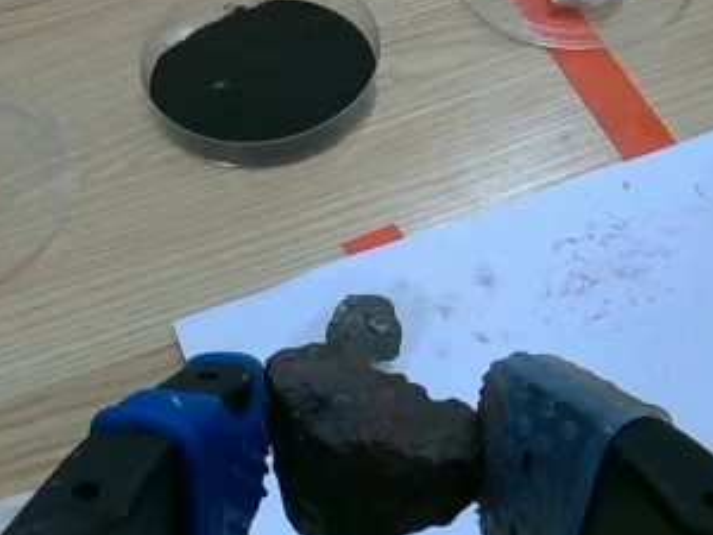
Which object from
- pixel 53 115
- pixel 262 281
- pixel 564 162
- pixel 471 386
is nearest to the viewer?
pixel 471 386

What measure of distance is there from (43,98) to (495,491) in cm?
28.6

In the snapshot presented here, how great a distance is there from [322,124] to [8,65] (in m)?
0.132

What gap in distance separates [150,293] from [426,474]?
0.647ft

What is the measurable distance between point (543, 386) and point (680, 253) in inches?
8.20

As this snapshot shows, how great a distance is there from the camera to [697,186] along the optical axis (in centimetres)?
32.7

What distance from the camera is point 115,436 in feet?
0.359

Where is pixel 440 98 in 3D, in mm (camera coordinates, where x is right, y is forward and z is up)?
(30, 354, 60)

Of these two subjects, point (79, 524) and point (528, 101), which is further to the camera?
point (528, 101)

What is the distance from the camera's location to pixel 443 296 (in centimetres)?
30.4

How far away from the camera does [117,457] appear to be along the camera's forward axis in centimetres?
10.5

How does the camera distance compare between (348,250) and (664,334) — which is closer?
(664,334)

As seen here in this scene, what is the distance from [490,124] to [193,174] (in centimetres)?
10.7

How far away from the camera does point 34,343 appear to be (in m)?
0.298

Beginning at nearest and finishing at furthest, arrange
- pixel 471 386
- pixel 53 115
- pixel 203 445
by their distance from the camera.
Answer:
pixel 203 445, pixel 471 386, pixel 53 115

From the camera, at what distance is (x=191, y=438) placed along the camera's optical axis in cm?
11.1

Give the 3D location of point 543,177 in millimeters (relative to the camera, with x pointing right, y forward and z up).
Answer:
(63, 331, 30)

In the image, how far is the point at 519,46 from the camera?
36.8cm

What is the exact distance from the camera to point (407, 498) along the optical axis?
5.11 inches

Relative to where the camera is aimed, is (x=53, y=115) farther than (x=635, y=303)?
Yes

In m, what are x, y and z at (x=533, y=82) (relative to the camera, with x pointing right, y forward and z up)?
(0.064, 0.357, 0.066)

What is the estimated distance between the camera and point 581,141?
1.115ft

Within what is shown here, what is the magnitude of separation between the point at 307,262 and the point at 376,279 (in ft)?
0.078
